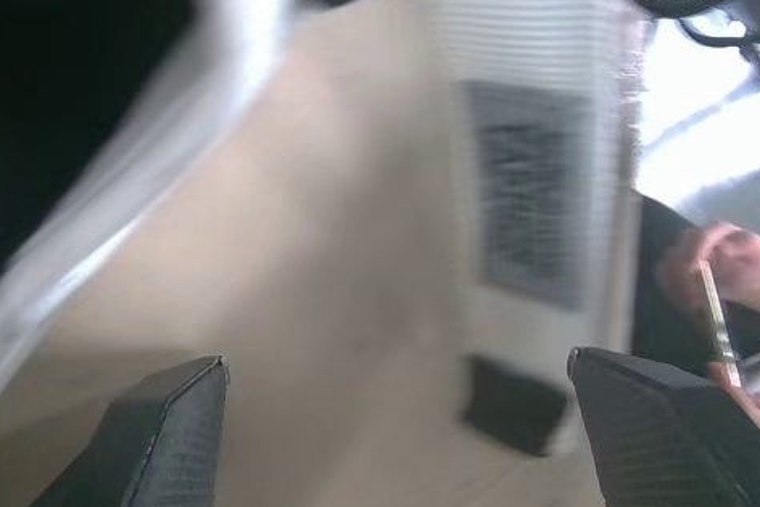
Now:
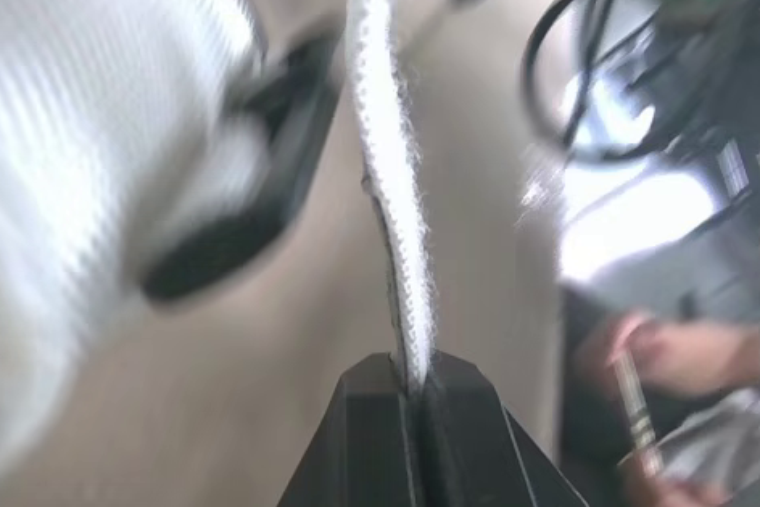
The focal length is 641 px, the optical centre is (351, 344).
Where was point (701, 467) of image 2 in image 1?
out of view
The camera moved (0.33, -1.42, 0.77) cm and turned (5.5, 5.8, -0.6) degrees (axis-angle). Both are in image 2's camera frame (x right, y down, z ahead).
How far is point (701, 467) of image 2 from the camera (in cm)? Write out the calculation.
Same point in image 1: out of view, so can't triangulate
Depth ≈ 83.5 cm
